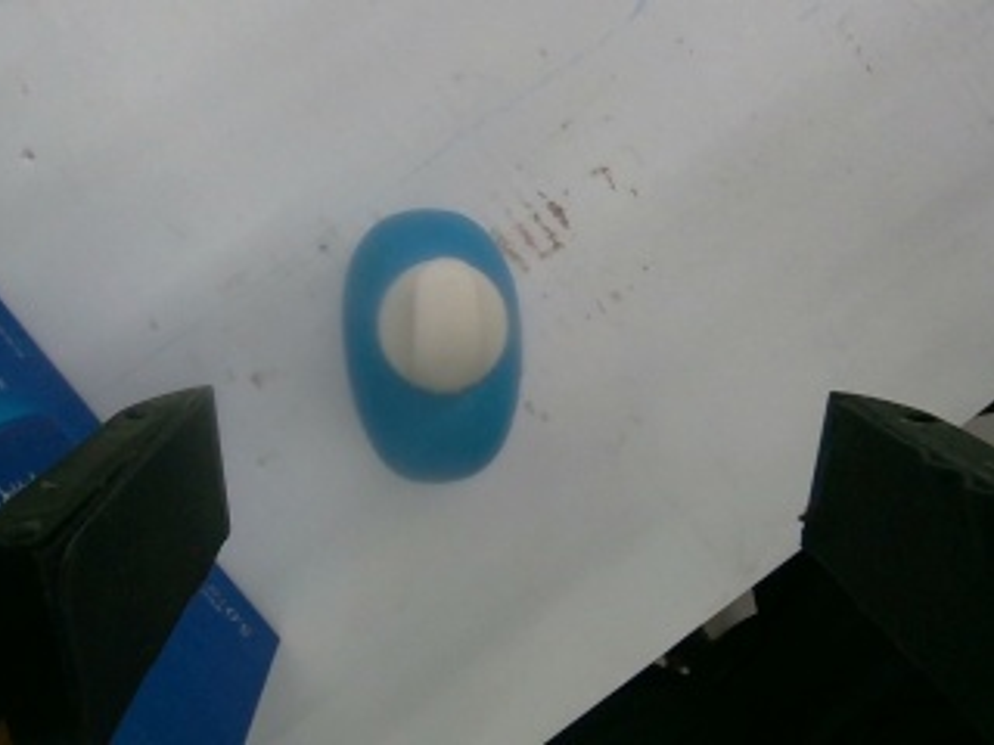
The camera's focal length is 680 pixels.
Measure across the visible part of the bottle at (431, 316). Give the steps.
Real size ~ 7.9 cm
Opposite edges: (431, 212), (431, 479)
Size in the image = 479 - 212 = 267 px
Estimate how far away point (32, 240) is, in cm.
33.3
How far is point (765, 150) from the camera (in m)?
0.372
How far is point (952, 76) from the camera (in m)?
0.381
